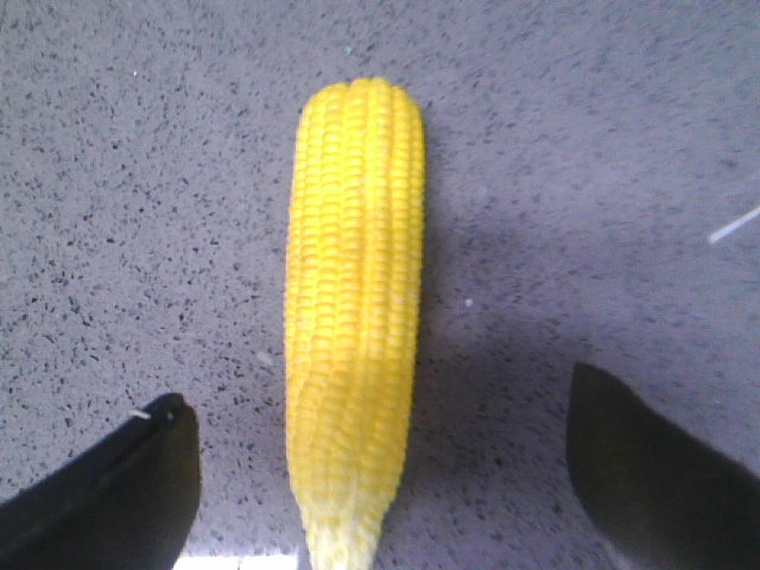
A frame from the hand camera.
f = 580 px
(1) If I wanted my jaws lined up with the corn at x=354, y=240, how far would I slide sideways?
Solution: Left by 1.1 centimetres.
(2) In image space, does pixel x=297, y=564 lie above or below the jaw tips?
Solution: Below.
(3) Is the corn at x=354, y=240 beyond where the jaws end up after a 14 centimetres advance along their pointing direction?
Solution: No.
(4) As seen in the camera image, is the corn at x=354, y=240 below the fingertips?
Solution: No.
